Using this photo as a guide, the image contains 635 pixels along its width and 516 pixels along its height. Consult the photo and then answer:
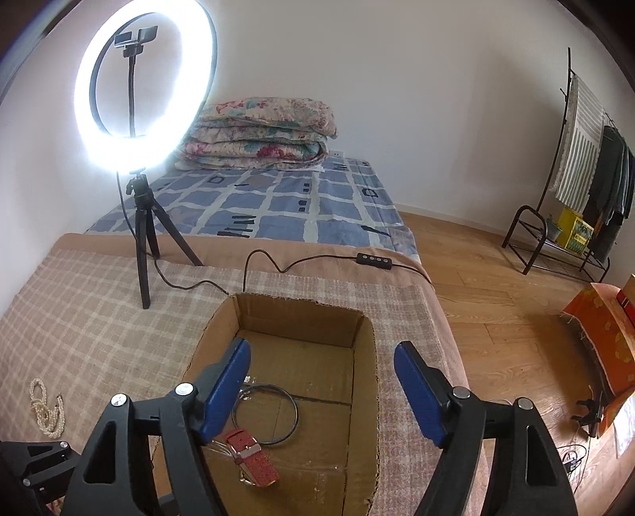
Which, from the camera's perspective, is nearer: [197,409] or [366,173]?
[197,409]

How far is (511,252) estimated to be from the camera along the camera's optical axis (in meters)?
1.371

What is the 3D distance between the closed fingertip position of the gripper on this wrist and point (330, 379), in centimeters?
16.1

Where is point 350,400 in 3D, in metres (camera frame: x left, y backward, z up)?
(-0.035, -0.246, -0.138)

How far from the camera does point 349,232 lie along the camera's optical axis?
0.590 meters

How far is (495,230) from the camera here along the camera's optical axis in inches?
62.11

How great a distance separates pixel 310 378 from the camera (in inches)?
10.45

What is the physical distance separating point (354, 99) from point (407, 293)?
128.5 centimetres

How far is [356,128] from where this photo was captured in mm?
1253

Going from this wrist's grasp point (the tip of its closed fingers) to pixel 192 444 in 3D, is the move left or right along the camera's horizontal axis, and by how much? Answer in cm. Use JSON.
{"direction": "left", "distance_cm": 3.6}

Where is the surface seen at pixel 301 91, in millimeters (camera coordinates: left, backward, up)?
(101, -1112, 1065)

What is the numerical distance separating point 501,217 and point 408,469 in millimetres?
1990

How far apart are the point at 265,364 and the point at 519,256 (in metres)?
1.727

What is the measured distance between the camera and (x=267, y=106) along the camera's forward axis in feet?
2.585

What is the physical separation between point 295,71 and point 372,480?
1.611m

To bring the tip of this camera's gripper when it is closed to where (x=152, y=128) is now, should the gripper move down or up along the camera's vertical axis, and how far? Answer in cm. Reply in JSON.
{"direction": "up", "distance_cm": 21.4}

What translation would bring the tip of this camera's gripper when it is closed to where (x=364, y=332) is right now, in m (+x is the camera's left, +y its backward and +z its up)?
(-0.051, -0.143, -0.028)

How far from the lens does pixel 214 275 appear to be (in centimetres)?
39.1

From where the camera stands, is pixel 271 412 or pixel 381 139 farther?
pixel 381 139

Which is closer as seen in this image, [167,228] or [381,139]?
[167,228]

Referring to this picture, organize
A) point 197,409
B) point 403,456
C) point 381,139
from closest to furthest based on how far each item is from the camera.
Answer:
point 197,409
point 403,456
point 381,139

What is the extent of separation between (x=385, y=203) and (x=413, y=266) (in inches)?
15.40

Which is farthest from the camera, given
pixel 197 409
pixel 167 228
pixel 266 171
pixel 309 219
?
pixel 266 171

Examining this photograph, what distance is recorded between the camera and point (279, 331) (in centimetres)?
30.4

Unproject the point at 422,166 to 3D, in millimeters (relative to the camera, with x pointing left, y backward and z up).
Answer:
(-663, -1364, 706)

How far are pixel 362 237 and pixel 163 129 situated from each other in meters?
0.474

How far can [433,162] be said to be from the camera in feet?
4.379
